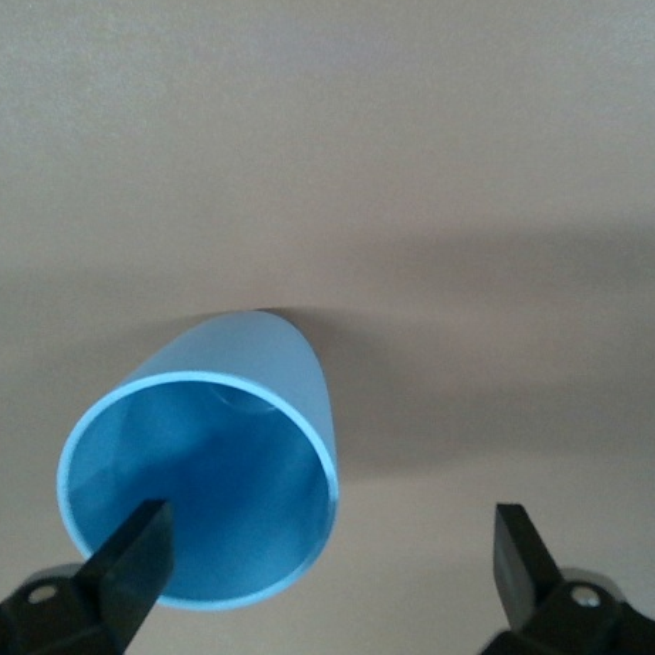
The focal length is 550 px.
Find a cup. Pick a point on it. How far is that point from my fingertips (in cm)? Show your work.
Where the fingertips would meet: pixel (338, 516), depth ~ 16.4 cm
Cup: pixel (218, 428), depth ~ 24.3 cm
Ahead = object depth - fingertip depth = 24.3 - 16.4 = 7.9 cm
Right of the fingertips ~ -5.8 cm
Down from the fingertips ~ -1.0 cm
Straight-line distance = sqrt(ahead**2 + right**2 + down**2) = sqrt(7.9**2 + (-5.8)**2 + (-1.0)**2) = 9.9 cm
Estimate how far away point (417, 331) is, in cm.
25.3
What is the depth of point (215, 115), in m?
0.223
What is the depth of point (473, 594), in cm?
29.7
